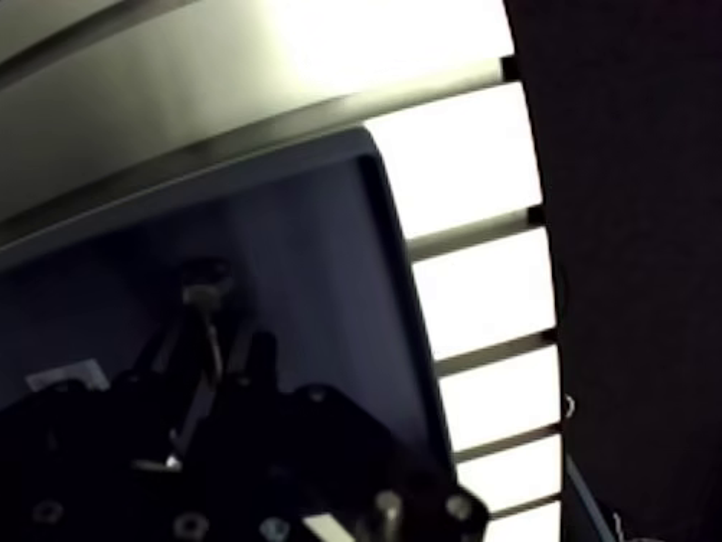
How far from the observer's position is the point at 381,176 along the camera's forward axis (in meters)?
0.137

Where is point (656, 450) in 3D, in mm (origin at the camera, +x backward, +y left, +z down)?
(-1635, -1029, 603)

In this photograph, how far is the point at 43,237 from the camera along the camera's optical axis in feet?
0.475

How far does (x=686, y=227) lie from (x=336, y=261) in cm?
140.6

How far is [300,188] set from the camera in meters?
0.161

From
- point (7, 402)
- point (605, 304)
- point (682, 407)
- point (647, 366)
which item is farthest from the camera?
point (682, 407)

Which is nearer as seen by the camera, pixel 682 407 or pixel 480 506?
pixel 480 506

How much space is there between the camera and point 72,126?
0.499 feet

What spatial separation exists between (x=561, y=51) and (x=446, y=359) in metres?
1.078

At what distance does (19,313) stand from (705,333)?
1.729 meters

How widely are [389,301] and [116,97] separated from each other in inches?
4.26

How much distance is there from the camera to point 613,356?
143.1 cm

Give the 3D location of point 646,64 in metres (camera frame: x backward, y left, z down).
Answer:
(-1.085, -0.663, -0.474)

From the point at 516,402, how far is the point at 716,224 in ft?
4.636

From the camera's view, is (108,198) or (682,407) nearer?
(108,198)

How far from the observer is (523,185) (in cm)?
17.3

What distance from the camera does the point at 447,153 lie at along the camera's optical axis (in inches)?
6.58

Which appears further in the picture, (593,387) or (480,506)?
(593,387)

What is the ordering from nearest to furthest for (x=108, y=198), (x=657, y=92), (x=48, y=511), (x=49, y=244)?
(x=48, y=511), (x=49, y=244), (x=108, y=198), (x=657, y=92)

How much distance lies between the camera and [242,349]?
0.155m

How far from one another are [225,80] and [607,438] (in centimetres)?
175.2

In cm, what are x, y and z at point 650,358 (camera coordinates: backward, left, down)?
(-144.9, -85.5, 24.8)

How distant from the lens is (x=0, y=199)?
0.159m
